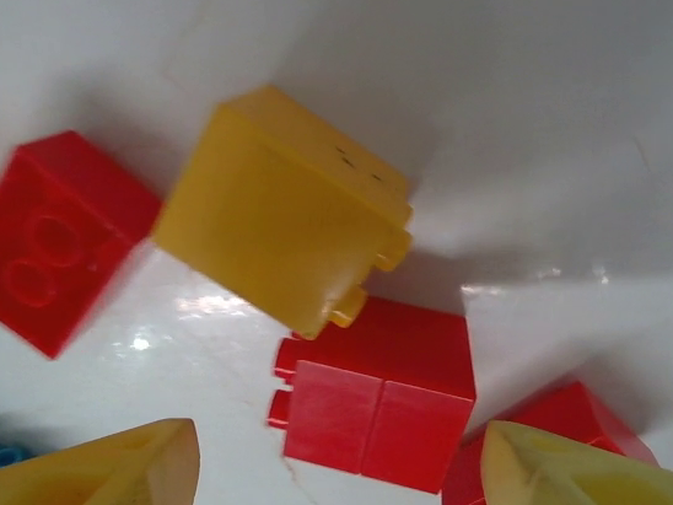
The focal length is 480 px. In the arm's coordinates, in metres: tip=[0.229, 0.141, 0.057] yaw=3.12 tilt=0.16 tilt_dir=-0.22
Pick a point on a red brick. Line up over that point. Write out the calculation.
Red brick: at (373, 407)
Where the gripper would land: (349, 405)
Error right in the picture ≈ 0.005 m
Error up in the picture ≈ 0.000 m
Picture right, in the arm's axes = (cos(yaw), sin(yaw)) = (cos(3.12), sin(3.12)) = (-1.000, 0.022)
Picture up, in the arm's axes = (-sin(yaw), cos(yaw)) = (-0.022, -1.000)
Move = error right * picture right + error up * picture up = 0.005 * (-1.000, 0.022) + 0.000 * (-0.022, -1.000) = (-0.005, 0.000) m
New position = tip + move = (0.229, 0.141) + (-0.005, 0.000) = (0.224, 0.141) m
Distance to move = sqrt((-0.005)^2 + 0.000^2) = 0.005 m
Lined up to begin with (within 0.02 m)? 0.005 < 0.02, so yes
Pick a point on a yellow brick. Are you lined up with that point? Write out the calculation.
Yellow brick: at (281, 241)
Where the gripper would land: (349, 405)
Error right in the picture ≈ -0.014 m
Error up in the picture ≈ 0.037 m
Picture right, in the arm's axes = (cos(yaw), sin(yaw)) = (cos(3.12), sin(3.12)) = (-1.000, 0.022)
Picture up, in the arm's axes = (-sin(yaw), cos(yaw)) = (-0.022, -1.000)
Move = error right * picture right + error up * picture up = -0.014 * (-1.000, 0.022) + 0.037 * (-0.022, -1.000) = (0.013, -0.037) m
New position = tip + move = (0.229, 0.141) + (0.013, -0.037) = (0.242, 0.104) m
Distance to move = sqrt(0.013^2 + (-0.037)^2) = 0.039 m
Lined up (within 0.02 m)? 0.039 >= 0.02, so no
